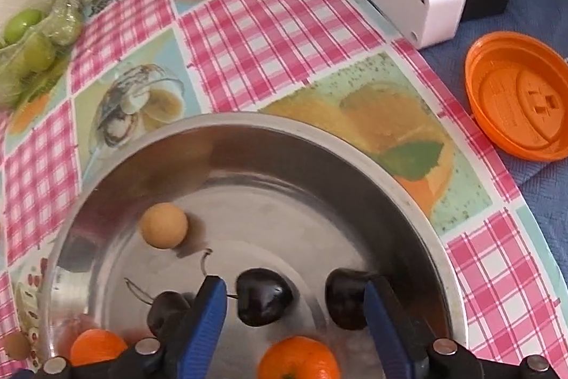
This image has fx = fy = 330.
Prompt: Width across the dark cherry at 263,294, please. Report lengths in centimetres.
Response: 2.6cm

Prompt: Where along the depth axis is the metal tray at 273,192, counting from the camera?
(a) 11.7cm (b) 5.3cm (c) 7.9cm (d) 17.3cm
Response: d

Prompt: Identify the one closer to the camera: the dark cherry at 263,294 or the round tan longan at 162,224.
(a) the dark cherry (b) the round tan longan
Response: a

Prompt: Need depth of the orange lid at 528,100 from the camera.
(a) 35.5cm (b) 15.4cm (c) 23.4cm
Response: b

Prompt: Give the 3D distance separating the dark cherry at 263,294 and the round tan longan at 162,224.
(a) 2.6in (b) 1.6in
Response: a

